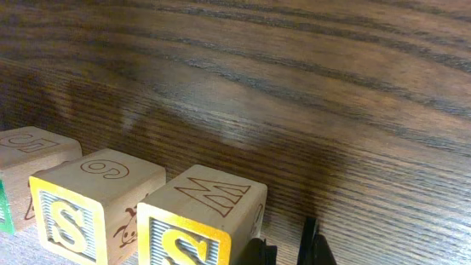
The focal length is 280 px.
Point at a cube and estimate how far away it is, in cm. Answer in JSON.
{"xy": [89, 191], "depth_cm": 8.7}
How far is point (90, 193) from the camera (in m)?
0.086
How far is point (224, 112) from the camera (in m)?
0.097
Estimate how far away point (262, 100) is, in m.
0.091
